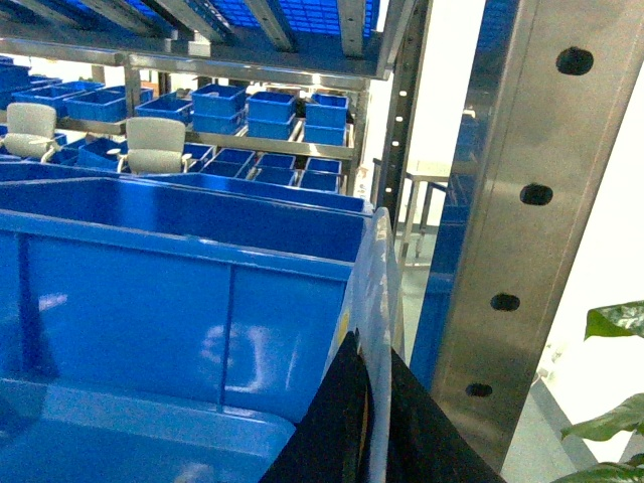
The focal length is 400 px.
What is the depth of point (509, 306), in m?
0.182
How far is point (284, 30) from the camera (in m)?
0.758
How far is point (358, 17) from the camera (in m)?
0.659
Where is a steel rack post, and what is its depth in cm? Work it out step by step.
Position in the image: (524, 231)
Edge pixels: (471, 210), (580, 238)
Size in pixels = √((580 − 471)² + (238 − 210)²) = 113 px
Actual size ≈ 4.9 cm
Distance from the camera = focal length × actual size / size in pixels = 400 × 4.9 / 113 = 17.3 cm
